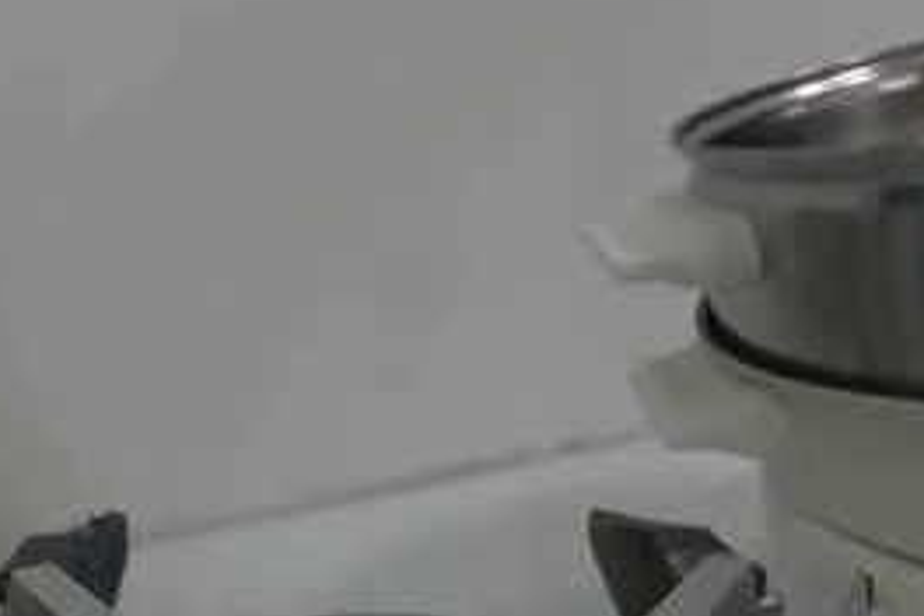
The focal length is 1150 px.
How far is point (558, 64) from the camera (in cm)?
69.8
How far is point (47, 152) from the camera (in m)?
0.736
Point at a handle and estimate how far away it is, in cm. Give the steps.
Pixel: (684, 239)
Opposite edges: (589, 241), (754, 241)
Size in the image = 754 − 589 = 165 px
Physical size ≈ 5.5 cm
Distance = focal length × physical size ÷ size in the image = 1150 × 5.5 ÷ 165 = 38.3 cm
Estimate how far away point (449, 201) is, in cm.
72.0
